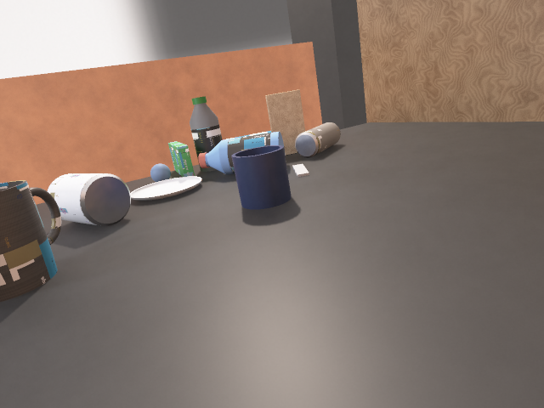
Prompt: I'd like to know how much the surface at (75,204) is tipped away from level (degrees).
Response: 81 deg.

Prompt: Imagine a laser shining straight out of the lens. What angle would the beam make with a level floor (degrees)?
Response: 17 deg.

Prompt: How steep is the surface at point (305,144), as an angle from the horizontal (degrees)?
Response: 90 deg.

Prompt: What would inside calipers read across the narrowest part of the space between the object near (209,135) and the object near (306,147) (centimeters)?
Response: 16 cm.

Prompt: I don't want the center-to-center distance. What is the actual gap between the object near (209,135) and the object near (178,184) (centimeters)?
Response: 8 cm.

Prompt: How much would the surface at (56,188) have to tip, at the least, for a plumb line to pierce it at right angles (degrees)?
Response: 48 deg.

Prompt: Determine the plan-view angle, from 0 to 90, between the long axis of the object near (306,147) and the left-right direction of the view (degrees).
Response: 59 deg.

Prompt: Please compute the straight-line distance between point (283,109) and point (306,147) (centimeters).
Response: 11 cm.

